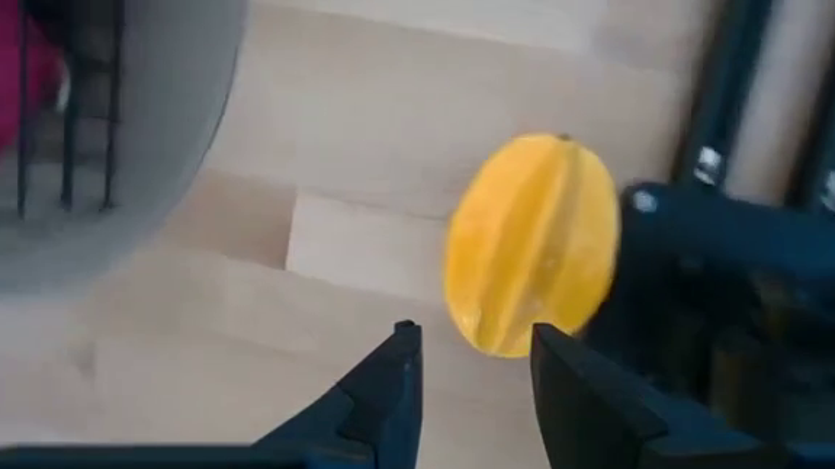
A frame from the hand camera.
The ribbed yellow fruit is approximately 7.3 centimeters in width.
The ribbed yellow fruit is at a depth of 19.9 centimeters.
